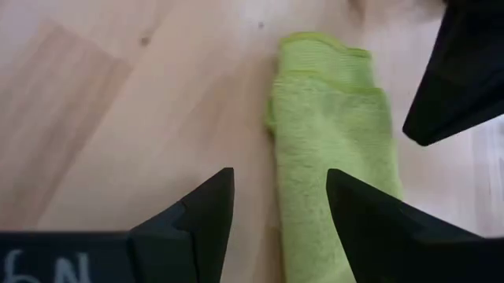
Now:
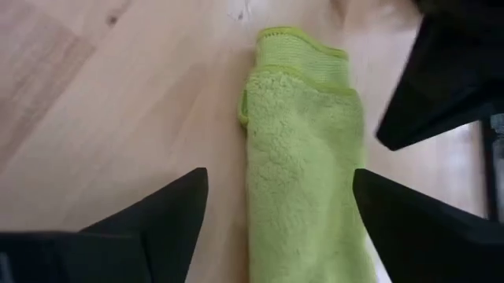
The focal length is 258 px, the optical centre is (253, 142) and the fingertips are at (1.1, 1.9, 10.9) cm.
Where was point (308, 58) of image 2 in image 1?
[330, 61]
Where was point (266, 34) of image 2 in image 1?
[288, 40]
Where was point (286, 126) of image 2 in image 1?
[313, 129]
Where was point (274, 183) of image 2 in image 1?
[306, 186]
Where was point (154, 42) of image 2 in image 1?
[183, 57]
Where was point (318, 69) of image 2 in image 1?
[341, 70]
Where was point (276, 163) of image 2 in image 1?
[306, 166]
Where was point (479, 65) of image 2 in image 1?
out of view
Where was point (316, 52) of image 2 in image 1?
[338, 54]
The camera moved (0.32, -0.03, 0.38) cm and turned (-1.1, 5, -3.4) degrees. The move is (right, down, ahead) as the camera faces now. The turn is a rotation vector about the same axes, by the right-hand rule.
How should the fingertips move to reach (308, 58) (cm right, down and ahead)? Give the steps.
Match in image 1: (330, 61)
Lens distortion: small
Corrected for the turn = (330, 61) rotated by (1.1, -5, 3.4) degrees = (311, 61)
Shift in x = 311 - 308 = 3 px, too small to triangulate
Depth by eye: about 15.9 cm
Right of the camera = (x - centre x) * depth / focal length = (308 - 253) * 15.9 / 258 = 3.4 cm
Down from the camera = (y - centre y) * depth / focal length = (58 - 142) * 15.9 / 258 = -5.2 cm
Offset = (right, down, depth) - fingertips = (3.4, -5.2, 15.9) - (1.1, 1.9, 10.9) = (2.3, -7.1, 5.0) cm
Would closing now pinch that exact spot? no
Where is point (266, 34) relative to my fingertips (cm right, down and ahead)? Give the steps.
Match in image 1: (288, 40)
Lens distortion: small
Corrected for the turn = (288, 40) rotated by (1.1, -5, 3.4) degrees = (272, 37)
Shift in x = 272 - 266 = 6 px, too small to triangulate
Depth by eye: about 14.8 cm
Right of the camera = (x - centre x) * depth / focal length = (266 - 253) * 14.8 / 258 = 0.7 cm
Down from the camera = (y - centre y) * depth / focal length = (34 - 142) * 14.8 / 258 = -6.2 cm
Offset = (right, down, depth) - fingertips = (0.7, -6.2, 14.8) - (1.1, 1.9, 10.9) = (-0.4, -8.1, 3.9) cm
Would closing now pinch that exact spot? no
